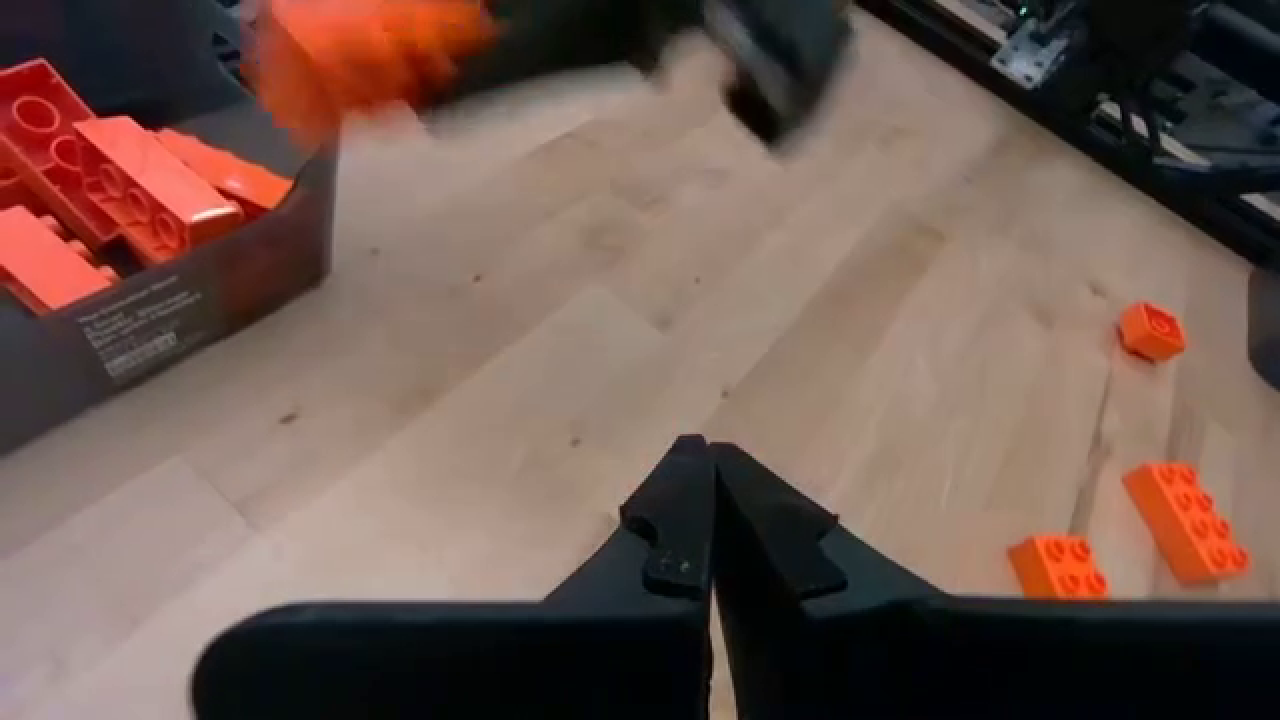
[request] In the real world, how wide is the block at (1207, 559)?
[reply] Approximately 1.6 inches.
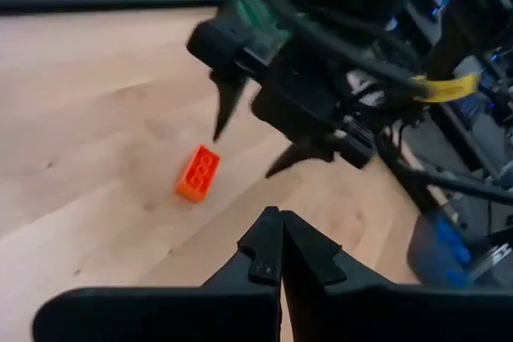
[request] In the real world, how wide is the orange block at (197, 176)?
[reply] Approximately 1.3 inches.
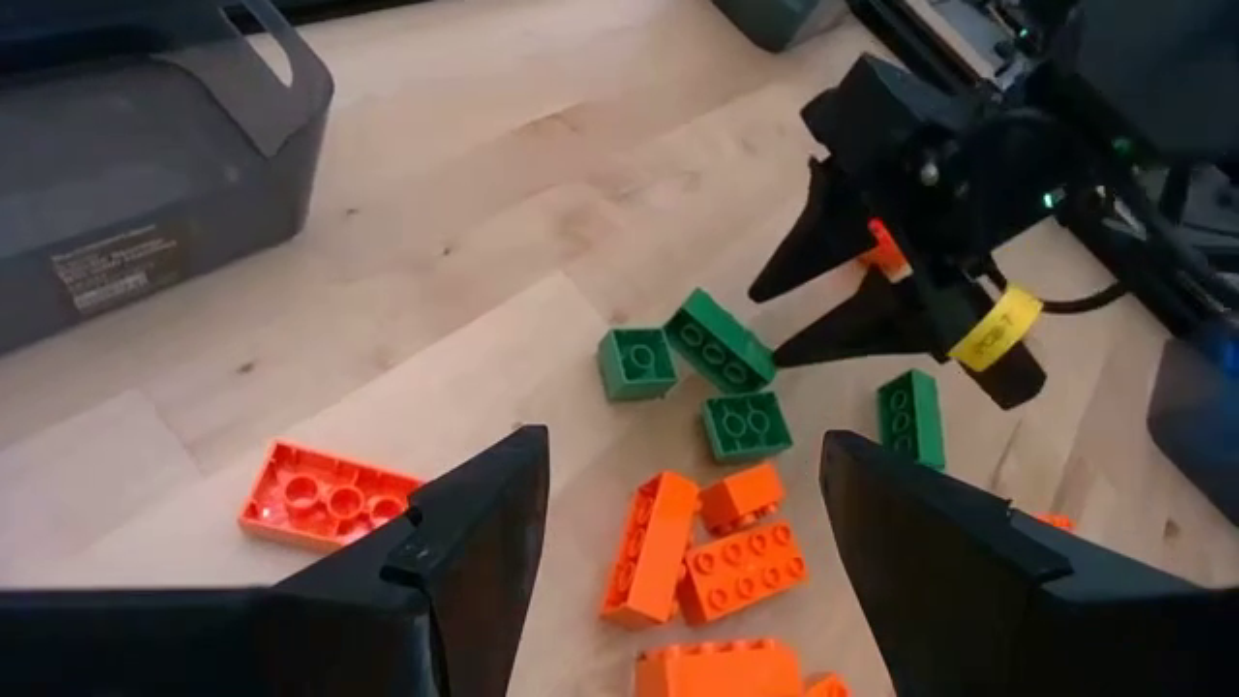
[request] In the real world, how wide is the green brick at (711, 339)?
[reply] Approximately 1.4 inches.
